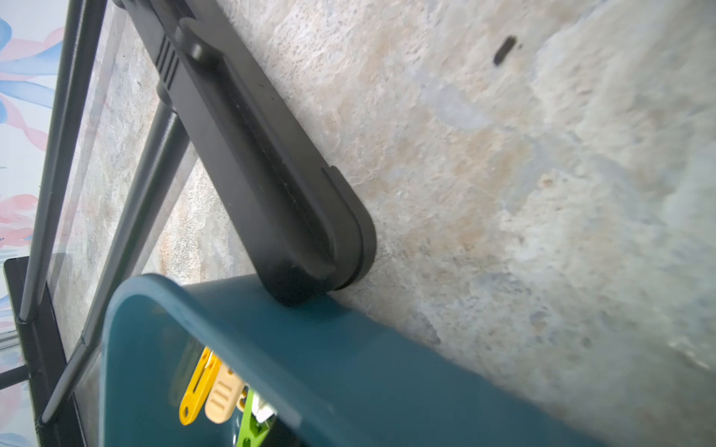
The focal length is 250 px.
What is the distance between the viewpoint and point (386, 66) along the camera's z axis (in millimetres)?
102

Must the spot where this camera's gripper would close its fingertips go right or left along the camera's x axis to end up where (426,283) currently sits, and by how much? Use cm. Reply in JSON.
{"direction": "right", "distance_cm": 3.2}

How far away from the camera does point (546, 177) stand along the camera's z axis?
7.7 cm

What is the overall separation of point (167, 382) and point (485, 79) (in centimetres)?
18.9

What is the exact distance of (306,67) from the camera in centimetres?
12.2

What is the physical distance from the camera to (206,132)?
10.0cm

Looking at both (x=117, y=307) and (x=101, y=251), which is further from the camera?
(x=101, y=251)

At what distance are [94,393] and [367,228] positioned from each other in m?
0.454

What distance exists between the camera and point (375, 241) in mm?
106

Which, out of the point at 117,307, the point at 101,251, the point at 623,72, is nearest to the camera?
the point at 623,72

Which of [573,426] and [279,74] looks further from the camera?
[279,74]

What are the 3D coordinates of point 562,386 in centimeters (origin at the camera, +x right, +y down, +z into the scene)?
(6.8, 4.7, 7.7)

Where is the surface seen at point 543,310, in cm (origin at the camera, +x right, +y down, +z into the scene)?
(6.3, 2.5, 7.9)

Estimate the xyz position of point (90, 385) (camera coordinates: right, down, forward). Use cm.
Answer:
(-34.2, 20.5, 33.8)

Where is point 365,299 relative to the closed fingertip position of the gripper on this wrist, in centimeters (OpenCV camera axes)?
(1.0, -1.9, 1.6)

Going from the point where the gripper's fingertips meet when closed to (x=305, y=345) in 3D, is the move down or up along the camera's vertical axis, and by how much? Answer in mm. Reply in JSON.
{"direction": "up", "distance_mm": 18}

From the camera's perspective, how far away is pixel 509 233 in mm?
83

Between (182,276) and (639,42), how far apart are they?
25.7 cm

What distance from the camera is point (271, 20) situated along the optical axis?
0.132m

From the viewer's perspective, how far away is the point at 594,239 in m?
0.072

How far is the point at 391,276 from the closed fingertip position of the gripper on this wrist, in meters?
0.037

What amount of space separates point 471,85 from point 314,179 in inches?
2.51

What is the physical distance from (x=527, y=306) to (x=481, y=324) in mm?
15

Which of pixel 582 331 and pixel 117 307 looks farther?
pixel 117 307

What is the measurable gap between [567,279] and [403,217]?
2.11 inches

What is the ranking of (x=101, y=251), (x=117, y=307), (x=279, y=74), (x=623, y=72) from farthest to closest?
1. (x=101, y=251)
2. (x=279, y=74)
3. (x=117, y=307)
4. (x=623, y=72)

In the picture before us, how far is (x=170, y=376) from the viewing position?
0.128 metres
